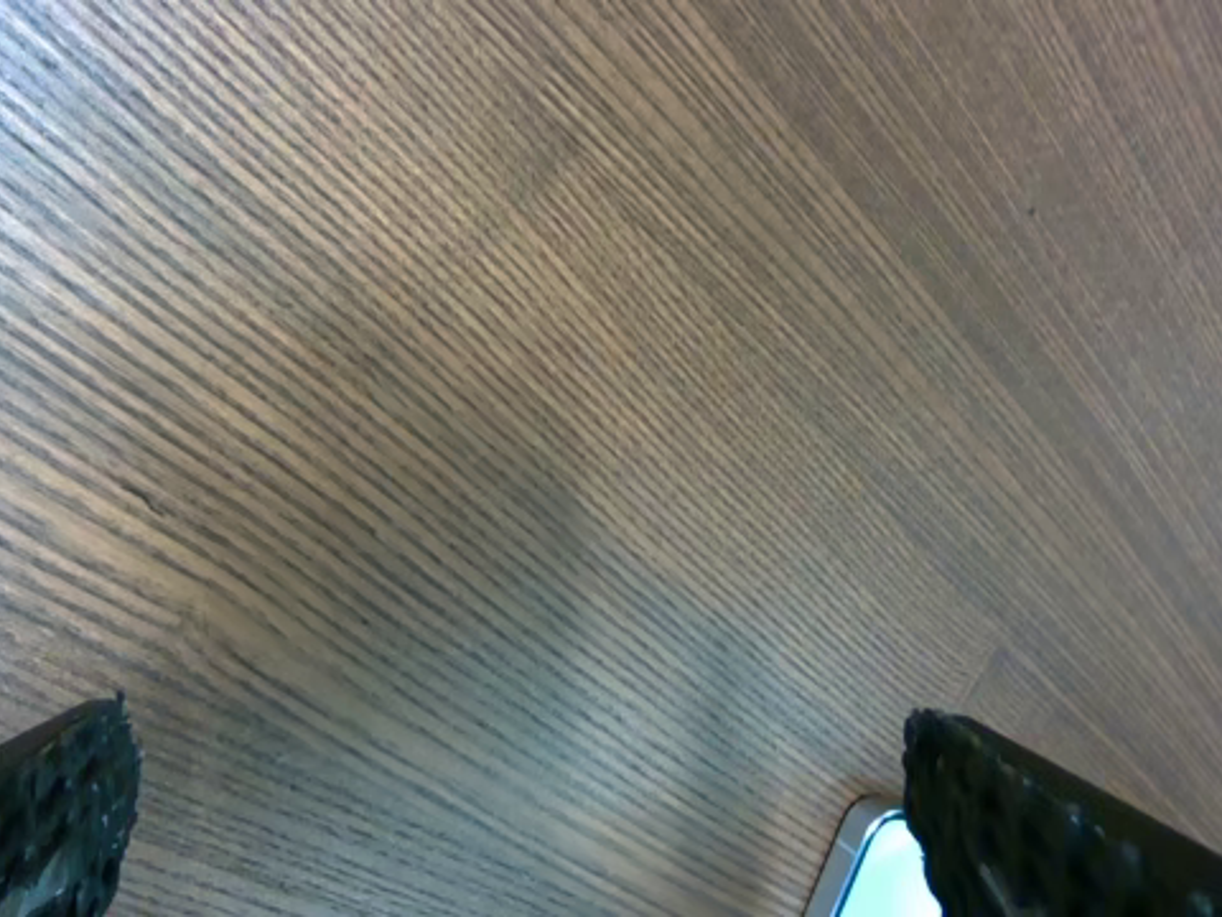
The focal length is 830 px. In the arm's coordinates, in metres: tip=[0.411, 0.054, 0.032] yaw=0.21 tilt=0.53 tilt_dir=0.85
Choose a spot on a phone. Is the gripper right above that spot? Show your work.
Phone: pixel (866, 864)
Spot straight below the gripper: (412, 628)
Gap right in the picture ≈ 0.105 m
Gap up in the picture ≈ -0.070 m
Picture right, in the arm's axes = (cos(yaw), sin(yaw)) = (cos(0.21), sin(0.21)) = (0.978, 0.208)
Picture up, in the arm's axes = (-sin(yaw), cos(yaw)) = (-0.208, 0.978)
Move = gap right × picture right + gap up × picture up = 0.105 × (0.978, 0.208) + (-0.070) × (-0.208, 0.978) = (0.117, -0.047) m
Target = tip + move = (0.411, 0.054) + (0.117, -0.047) = (0.528, 0.007) m
Distance to move = √(0.117² + (-0.047)²) = 0.126 m
Lined up (within 0.02 m)? 0.126 ≥ 0.02, so no
